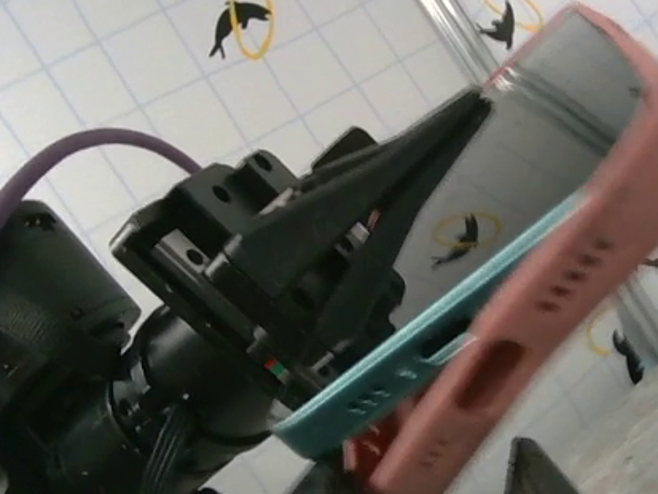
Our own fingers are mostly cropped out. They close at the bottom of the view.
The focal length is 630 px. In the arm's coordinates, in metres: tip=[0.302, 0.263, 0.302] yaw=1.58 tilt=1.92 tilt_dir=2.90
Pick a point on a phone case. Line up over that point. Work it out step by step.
Phone case: pixel (604, 230)
Spot straight below the gripper: below the image
Gap right in the image ≈ 0.035 m
Gap up in the image ≈ -0.031 m (measured parallel to the ground, though from here the point appears above the landing spot)
Image right, in the arm's axes = (cos(yaw), sin(yaw)) = (cos(1.58), sin(1.58)) = (-0.009, 1.000)
Image up, in the arm's axes = (-sin(yaw), cos(yaw)) = (-1.000, -0.009)
Move = gap right * image right + gap up * image up = 0.035 * (-0.009, 1.000) + (-0.031) * (-1.000, -0.009) = (0.031, 0.035) m
Target = tip + move = (0.302, 0.263) + (0.031, 0.035) = (0.333, 0.298) m
Length of the move = sqrt(0.031^2 + 0.035^2) = 0.047 m
Lined up before the move (within 0.02 m)? 0.047 >= 0.02, so no
